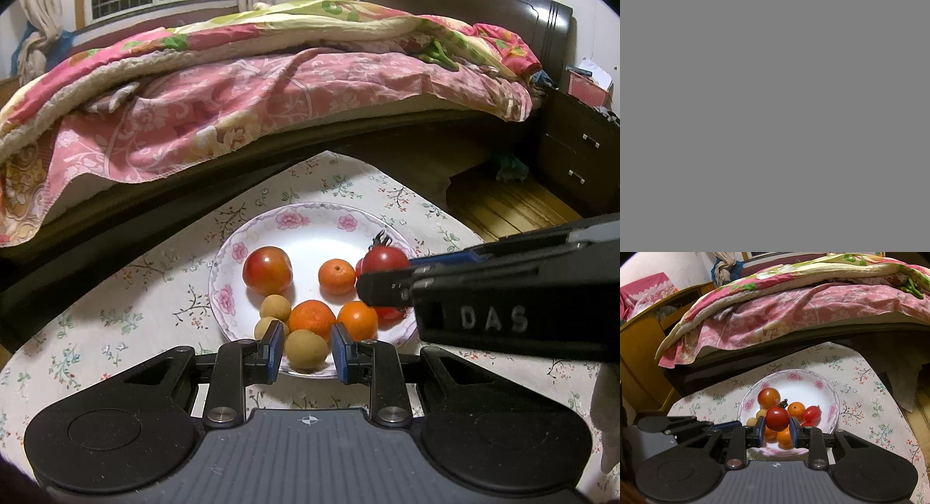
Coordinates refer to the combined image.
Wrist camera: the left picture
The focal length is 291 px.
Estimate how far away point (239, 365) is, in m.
0.086
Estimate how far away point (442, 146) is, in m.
0.537
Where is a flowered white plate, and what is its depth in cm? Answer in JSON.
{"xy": [236, 252], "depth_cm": 26.3}
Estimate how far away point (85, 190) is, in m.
0.214
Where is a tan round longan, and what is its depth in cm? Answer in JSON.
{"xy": [306, 349], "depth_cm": 18.2}
